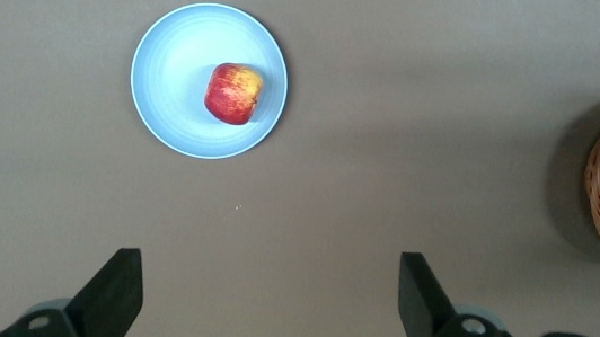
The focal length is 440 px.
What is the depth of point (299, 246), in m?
0.620
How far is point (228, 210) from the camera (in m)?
0.611
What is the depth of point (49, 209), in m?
0.607
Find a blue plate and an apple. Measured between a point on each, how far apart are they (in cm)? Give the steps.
Blue plate: pixel (199, 36), depth ≈ 56.7 cm
Apple: pixel (236, 83), depth ≈ 51.0 cm
Difference in the image plane ≈ 8.6 cm
Depth difference = 56.7 − 51.0 = 5.7 cm
Total distance = √(difference in the image plane² + depth difference²) = √(8.6² + 5.7²) = 10.3 cm
